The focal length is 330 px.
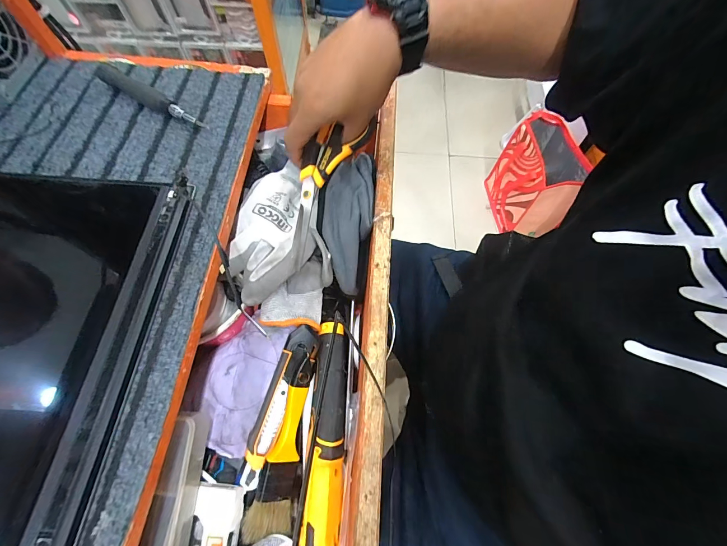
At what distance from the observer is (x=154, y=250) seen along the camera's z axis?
0.287 meters

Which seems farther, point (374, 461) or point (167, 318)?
point (167, 318)

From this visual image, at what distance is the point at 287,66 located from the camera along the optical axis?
1544 mm

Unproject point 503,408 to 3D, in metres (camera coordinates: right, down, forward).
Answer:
(0.123, 0.120, 0.287)

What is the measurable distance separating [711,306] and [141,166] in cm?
46.2

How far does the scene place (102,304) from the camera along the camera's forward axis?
0.809 m

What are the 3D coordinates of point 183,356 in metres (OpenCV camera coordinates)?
(-0.142, 0.066, 0.258)

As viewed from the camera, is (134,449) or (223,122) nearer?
(134,449)

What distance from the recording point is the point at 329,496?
31.5 centimetres

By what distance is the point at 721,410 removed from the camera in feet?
0.540

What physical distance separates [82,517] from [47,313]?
0.715 m

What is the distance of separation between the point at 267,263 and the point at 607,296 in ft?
0.980

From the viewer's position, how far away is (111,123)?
356 millimetres

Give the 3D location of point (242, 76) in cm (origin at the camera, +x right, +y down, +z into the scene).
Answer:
(-14.8, -23.9, 39.6)

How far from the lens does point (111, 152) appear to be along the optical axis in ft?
1.115

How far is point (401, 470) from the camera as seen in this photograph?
435 millimetres

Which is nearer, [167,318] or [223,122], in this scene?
[167,318]

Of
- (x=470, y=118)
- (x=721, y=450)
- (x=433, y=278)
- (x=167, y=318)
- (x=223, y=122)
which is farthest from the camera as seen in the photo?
(x=470, y=118)

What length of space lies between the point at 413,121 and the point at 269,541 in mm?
1289

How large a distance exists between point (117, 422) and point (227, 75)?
38.2cm

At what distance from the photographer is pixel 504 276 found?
0.327 metres

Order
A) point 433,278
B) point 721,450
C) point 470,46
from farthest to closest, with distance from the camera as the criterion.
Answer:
point 433,278, point 470,46, point 721,450

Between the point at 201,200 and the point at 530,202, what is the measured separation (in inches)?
39.56
